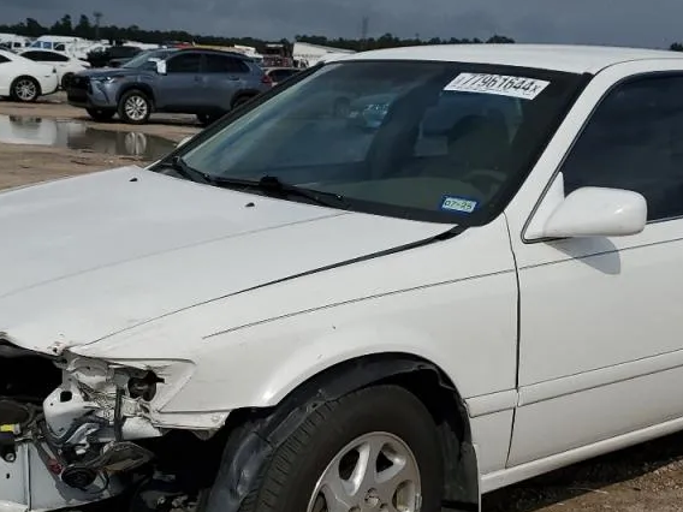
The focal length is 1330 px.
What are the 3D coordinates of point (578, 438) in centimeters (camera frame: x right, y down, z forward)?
(78, 60, 433)

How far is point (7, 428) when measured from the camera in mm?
3295

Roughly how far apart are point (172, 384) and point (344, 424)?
1.62 feet

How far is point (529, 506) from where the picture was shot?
15.9ft

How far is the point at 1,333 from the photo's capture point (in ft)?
10.6

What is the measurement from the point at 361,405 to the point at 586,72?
64.6 inches

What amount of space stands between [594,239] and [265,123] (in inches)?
55.0

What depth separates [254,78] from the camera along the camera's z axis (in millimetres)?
28868

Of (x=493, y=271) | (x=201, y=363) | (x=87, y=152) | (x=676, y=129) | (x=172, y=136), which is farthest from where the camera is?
(x=172, y=136)

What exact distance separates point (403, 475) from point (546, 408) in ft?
2.14

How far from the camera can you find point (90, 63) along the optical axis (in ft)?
127

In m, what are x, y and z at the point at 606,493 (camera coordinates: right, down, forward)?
(1.02, 0.91, 5.04)

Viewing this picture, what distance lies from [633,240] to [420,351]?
106cm

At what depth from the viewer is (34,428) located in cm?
328

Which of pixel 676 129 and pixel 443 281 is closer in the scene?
pixel 443 281

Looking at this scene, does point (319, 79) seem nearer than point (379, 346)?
No

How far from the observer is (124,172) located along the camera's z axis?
4.93 metres

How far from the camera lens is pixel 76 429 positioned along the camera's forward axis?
3.19 m

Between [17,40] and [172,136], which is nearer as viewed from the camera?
[172,136]

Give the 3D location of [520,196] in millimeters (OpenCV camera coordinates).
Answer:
(547, -181, 4076)

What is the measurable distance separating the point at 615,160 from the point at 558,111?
27cm

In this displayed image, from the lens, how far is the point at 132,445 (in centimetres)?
322

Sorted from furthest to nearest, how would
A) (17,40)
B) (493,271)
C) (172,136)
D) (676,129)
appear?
(17,40), (172,136), (676,129), (493,271)
